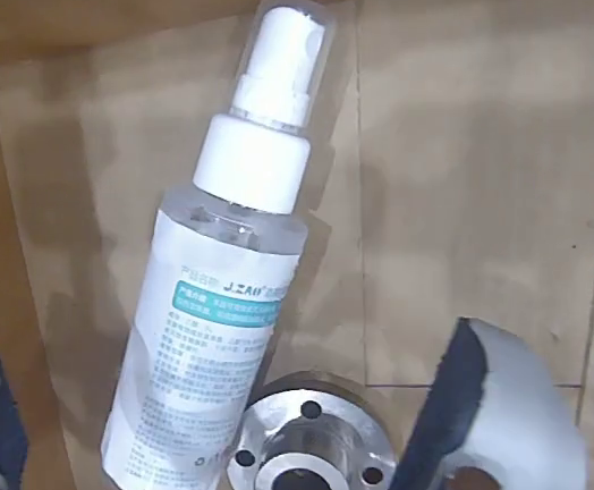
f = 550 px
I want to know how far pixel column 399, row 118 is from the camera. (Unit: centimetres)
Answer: ~16 centimetres
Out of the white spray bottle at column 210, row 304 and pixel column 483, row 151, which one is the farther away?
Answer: pixel column 483, row 151
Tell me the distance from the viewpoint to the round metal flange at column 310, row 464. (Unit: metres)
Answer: ~0.15 metres
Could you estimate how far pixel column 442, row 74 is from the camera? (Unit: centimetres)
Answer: ~15 centimetres
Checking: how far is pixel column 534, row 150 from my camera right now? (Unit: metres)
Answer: ~0.15 metres
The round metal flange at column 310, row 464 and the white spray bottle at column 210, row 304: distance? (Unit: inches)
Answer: ~2 inches
